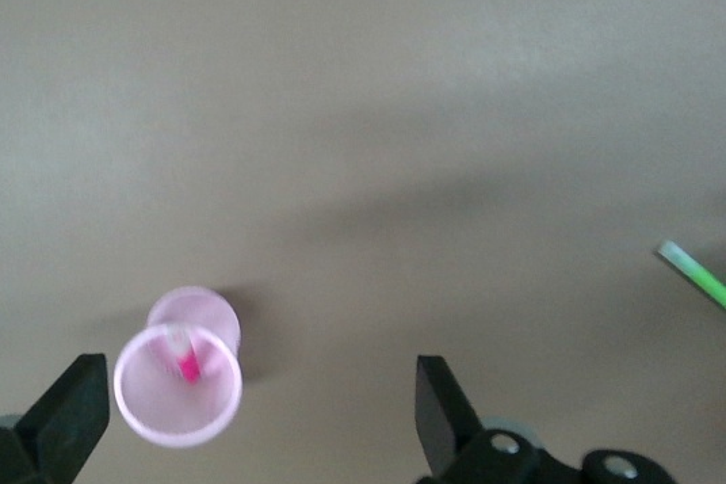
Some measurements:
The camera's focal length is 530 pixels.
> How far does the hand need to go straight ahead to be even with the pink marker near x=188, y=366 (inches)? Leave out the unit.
11.0
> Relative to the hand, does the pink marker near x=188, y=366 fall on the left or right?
left
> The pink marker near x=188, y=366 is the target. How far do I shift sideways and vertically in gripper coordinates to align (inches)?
3.3 left and 4.6 down
